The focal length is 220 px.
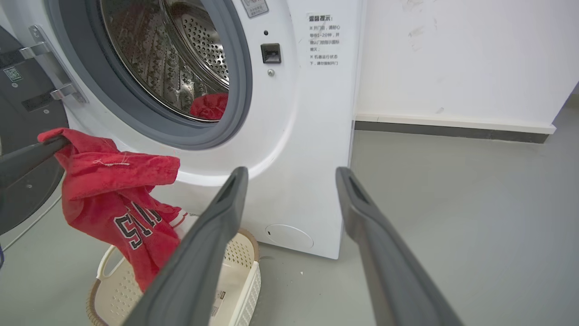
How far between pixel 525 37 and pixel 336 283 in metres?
0.857

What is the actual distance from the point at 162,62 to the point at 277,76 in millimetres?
547

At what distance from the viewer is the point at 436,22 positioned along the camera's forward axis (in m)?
0.641

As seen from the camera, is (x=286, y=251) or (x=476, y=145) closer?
(x=286, y=251)

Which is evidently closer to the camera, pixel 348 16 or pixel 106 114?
pixel 348 16

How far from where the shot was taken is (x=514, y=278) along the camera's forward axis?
461mm

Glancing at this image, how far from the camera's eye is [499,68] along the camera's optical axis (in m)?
0.656

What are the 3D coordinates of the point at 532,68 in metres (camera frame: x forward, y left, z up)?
(0.627, -0.744, 0.277)

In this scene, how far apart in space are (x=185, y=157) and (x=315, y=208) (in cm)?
28.1

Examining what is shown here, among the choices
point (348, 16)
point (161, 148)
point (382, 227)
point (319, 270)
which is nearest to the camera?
point (382, 227)

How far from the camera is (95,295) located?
1.264 feet

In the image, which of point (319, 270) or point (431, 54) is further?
point (431, 54)

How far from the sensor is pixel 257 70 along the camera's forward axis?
282 millimetres

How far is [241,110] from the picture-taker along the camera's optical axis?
32.7 cm

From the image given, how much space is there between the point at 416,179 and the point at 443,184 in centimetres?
7.8

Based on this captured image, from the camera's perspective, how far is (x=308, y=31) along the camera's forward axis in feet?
0.712

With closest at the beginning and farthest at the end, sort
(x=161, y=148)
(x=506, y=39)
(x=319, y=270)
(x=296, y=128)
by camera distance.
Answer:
1. (x=296, y=128)
2. (x=161, y=148)
3. (x=319, y=270)
4. (x=506, y=39)

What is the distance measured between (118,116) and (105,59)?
0.353 feet

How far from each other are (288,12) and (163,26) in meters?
0.626

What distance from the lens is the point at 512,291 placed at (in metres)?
0.444

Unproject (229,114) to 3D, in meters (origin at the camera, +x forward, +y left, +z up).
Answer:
(0.336, 0.090, 0.069)

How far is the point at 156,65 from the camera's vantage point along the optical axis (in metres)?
0.629

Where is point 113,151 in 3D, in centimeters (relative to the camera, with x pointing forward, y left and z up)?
(26.0, 21.1, 1.0)
